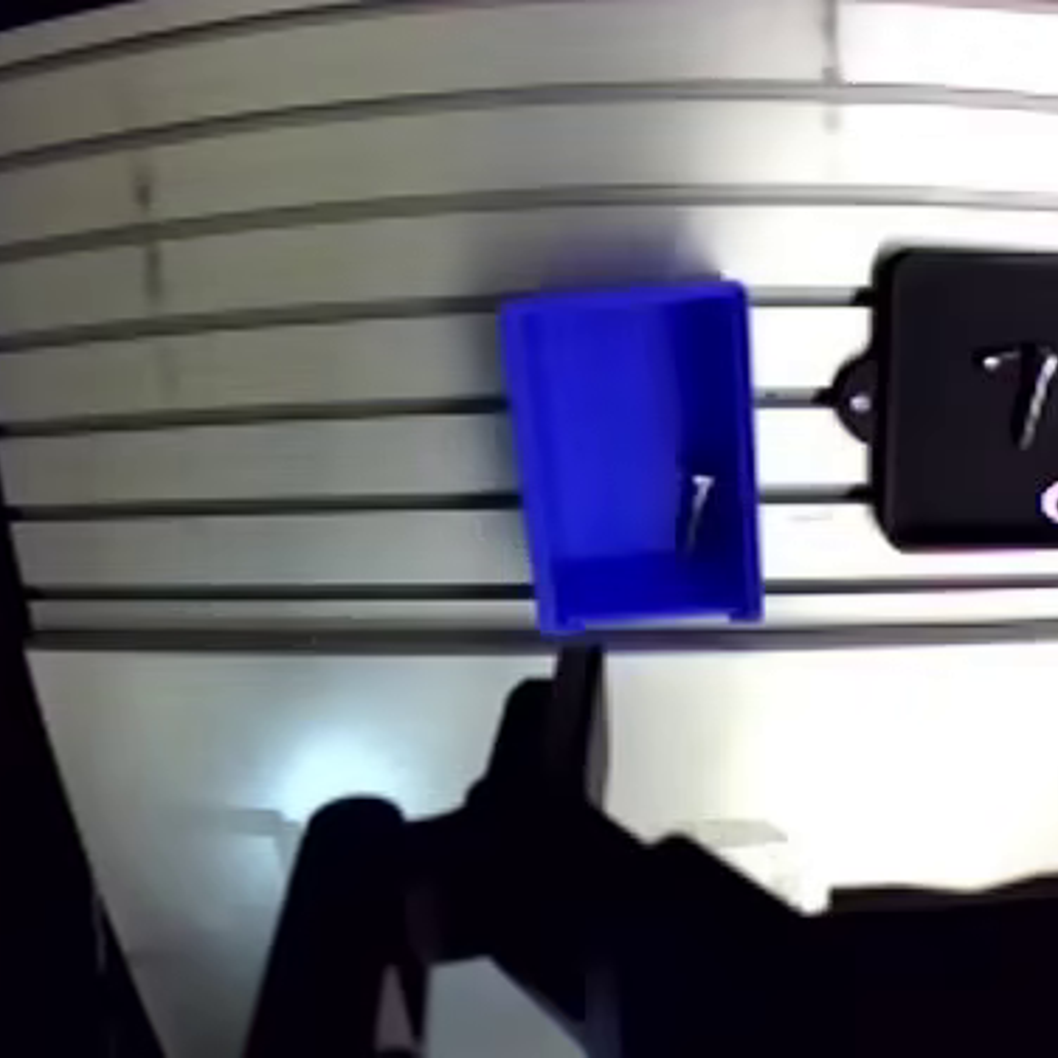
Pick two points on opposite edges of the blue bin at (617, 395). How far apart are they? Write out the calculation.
Real size ~ 10.4 cm
Edge pixels: (515, 469), (756, 447)
Apparent size = sqrt((756 - 515)**2 + (469 - 447)**2) = 242 px
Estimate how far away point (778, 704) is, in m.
0.57
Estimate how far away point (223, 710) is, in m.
0.57
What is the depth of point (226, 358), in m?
0.51
